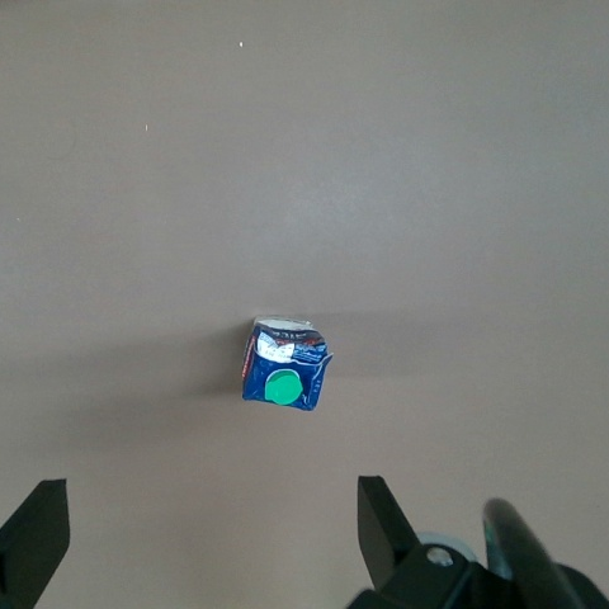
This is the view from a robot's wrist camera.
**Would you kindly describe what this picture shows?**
A small, mostly blue package with a green mark and a white area sits on a plain greyish surface, with dark gripper parts visible at the bottom edge.

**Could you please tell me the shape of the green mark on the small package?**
Roughly round

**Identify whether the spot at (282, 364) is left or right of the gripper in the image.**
Right

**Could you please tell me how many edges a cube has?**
A cube has twelve edges.

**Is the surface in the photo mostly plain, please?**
Yes, the surface is mostly plain.

